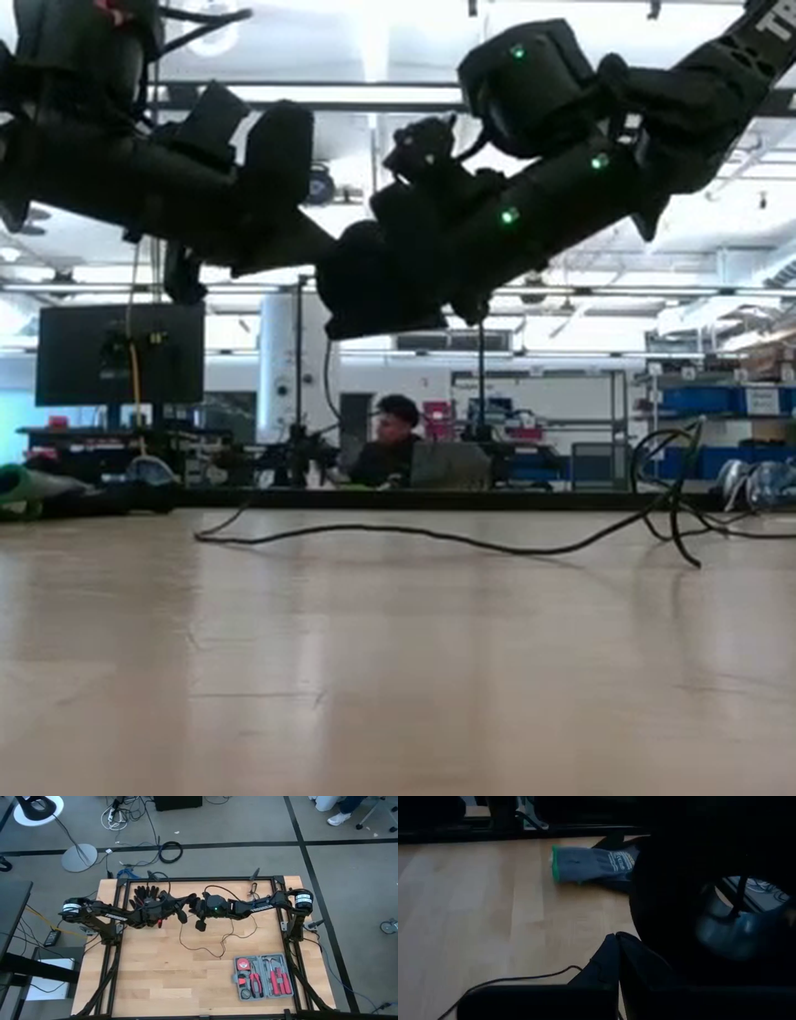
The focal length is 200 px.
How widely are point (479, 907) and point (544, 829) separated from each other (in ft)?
0.693

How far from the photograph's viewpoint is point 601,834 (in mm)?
445

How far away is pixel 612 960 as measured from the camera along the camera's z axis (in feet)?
0.245

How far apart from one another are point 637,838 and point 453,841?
35.5 cm

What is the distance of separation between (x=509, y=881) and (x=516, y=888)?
2.2 centimetres

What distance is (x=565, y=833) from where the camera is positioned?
429 mm

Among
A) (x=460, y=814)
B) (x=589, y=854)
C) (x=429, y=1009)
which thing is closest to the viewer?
(x=460, y=814)

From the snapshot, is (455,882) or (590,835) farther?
(590,835)

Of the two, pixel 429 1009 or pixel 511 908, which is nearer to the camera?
pixel 429 1009

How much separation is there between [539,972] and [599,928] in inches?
3.69

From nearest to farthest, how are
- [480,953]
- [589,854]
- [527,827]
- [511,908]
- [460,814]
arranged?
1. [460,814]
2. [480,953]
3. [511,908]
4. [589,854]
5. [527,827]

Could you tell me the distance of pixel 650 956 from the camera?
0.078 m

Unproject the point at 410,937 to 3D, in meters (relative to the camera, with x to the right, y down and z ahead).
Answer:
(-0.228, 0.035, 0.243)

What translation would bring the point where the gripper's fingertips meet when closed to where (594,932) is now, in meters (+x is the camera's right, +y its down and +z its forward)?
(-0.016, 0.013, 0.161)

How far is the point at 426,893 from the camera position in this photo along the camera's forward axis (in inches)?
11.56

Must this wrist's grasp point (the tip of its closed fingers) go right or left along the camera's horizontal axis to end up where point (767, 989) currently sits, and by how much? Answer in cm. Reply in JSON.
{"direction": "right", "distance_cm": 1.9}

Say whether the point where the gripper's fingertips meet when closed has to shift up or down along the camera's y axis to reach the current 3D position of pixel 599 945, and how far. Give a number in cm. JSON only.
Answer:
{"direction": "down", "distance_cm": 2.8}

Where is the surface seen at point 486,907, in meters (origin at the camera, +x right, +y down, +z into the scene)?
(-0.160, -0.002, 0.285)

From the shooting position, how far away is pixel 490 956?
0.235m

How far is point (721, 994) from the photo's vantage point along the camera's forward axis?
0.115 ft

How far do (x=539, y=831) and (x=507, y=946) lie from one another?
265 mm

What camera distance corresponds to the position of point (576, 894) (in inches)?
12.54

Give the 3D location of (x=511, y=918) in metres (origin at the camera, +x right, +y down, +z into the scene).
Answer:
(-0.118, 0.014, 0.275)

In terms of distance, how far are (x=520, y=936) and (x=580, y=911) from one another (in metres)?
0.088

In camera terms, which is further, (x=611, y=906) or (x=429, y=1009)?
(x=611, y=906)

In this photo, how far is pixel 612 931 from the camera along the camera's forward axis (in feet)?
0.901

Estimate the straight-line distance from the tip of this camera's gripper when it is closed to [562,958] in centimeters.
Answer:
14.8
